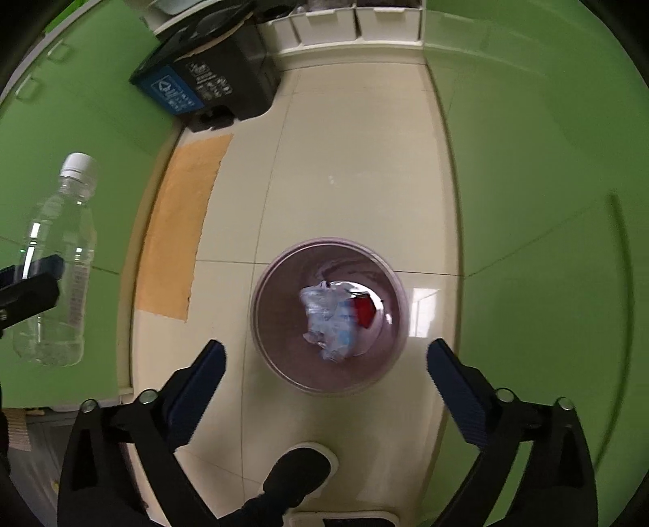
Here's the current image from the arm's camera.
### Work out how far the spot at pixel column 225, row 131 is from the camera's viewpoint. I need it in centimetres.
About 70.0 centimetres

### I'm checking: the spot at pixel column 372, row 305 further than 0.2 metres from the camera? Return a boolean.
True

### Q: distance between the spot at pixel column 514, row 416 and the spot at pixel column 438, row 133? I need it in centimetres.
About 70.5 centimetres

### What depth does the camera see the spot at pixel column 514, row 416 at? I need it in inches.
About 2.0 inches

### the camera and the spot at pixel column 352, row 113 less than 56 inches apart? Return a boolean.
True

